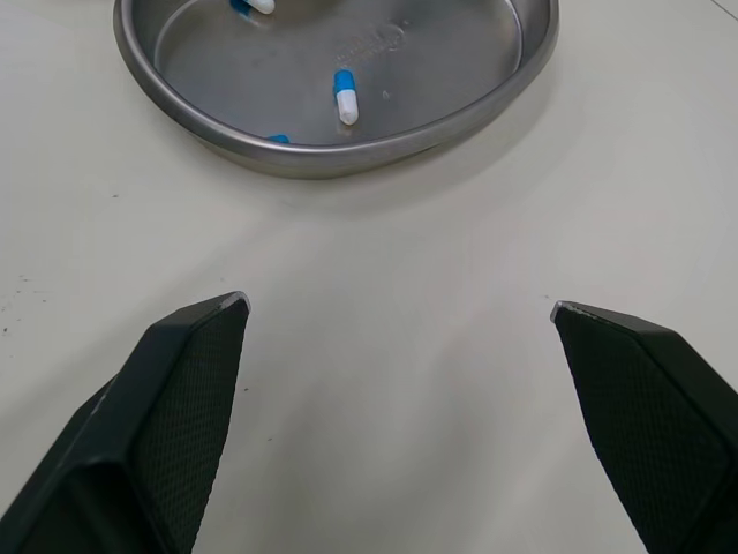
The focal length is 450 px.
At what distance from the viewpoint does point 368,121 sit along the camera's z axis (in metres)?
0.17

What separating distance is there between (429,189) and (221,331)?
10.8 cm

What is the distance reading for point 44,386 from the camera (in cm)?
13.0

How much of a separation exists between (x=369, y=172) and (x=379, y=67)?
5.3 centimetres

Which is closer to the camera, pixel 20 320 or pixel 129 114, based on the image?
pixel 20 320

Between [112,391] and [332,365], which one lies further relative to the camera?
[332,365]

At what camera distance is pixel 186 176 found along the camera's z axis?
0.515 feet

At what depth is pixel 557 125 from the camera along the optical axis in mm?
191

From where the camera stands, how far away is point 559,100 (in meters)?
0.20

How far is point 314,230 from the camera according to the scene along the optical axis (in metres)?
0.16

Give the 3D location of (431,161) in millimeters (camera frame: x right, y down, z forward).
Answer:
(24, -46, 175)

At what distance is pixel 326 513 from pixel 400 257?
0.271 feet

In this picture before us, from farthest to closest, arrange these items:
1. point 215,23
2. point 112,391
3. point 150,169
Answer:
point 215,23
point 150,169
point 112,391

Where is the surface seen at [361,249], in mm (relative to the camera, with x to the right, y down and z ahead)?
(-3, -11, 157)

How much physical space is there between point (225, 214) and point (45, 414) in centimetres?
7.9

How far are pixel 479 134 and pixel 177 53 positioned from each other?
0.12 meters

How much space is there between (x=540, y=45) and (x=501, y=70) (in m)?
0.02

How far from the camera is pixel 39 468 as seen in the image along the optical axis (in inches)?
2.20

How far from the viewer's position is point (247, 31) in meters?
0.18

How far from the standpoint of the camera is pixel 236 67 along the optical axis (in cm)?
17.5

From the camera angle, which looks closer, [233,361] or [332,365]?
[233,361]

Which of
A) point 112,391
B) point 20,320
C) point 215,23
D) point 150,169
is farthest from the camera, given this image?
point 215,23

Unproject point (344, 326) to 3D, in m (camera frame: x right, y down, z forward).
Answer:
(-0.008, 0.015, 0.145)
